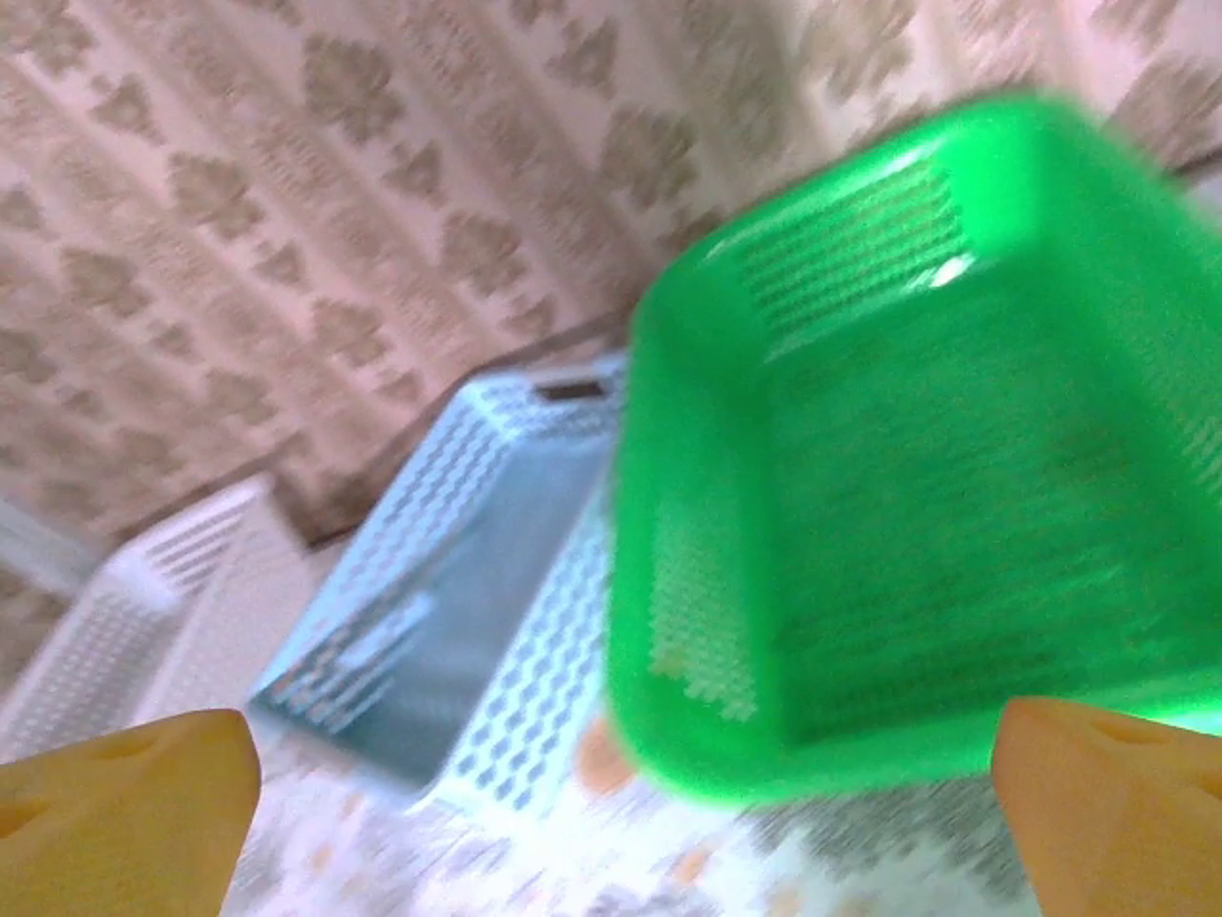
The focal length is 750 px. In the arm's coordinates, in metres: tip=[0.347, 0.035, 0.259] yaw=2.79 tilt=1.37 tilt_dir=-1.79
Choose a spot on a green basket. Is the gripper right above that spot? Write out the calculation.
Green basket: pixel (919, 495)
Spot straight below the gripper: below the image
Gap right in the image ≈ 0.040 m
Gap up in the image ≈ 0.235 m
Image right, in the arm's axes = (cos(yaw), sin(yaw)) = (cos(2.79), sin(2.79)) = (-0.939, 0.344)
Image up, in the arm's axes = (-sin(yaw), cos(yaw)) = (-0.344, -0.939)
Move = gap right × image right + gap up × image up = 0.040 × (-0.939, 0.344) + 0.235 × (-0.344, -0.939) = (-0.118, -0.207) m
New position = tip + move = (0.347, 0.035) + (-0.118, -0.207) = (0.229, -0.172) m
Distance to move = √((-0.118)² + (-0.207)²) = 0.238 m
Lined up (within 0.02 m)? 0.238 ≥ 0.02, so no
